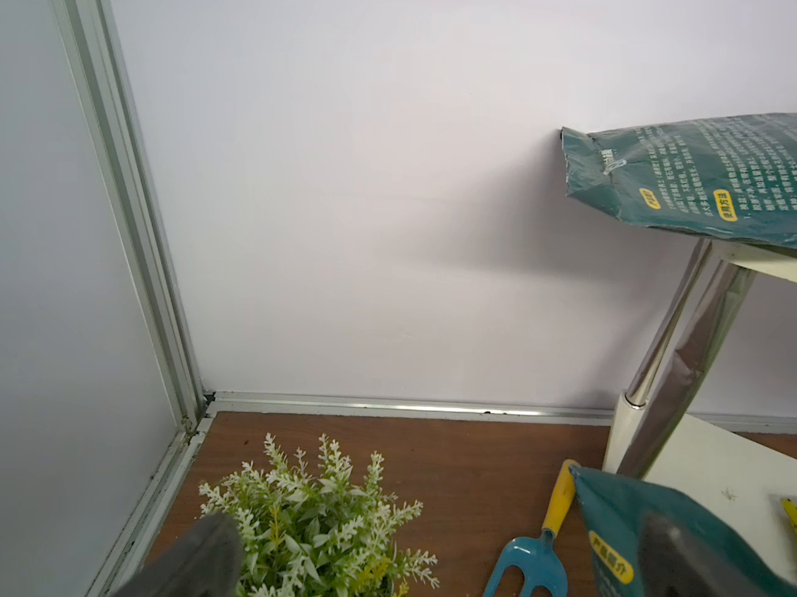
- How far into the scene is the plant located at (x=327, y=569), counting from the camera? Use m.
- about 0.248 m
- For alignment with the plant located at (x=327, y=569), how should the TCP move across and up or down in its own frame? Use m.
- 0.062 m left, 0.170 m down
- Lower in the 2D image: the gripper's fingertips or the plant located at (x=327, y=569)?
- the plant located at (x=327, y=569)
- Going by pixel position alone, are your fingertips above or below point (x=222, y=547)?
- above
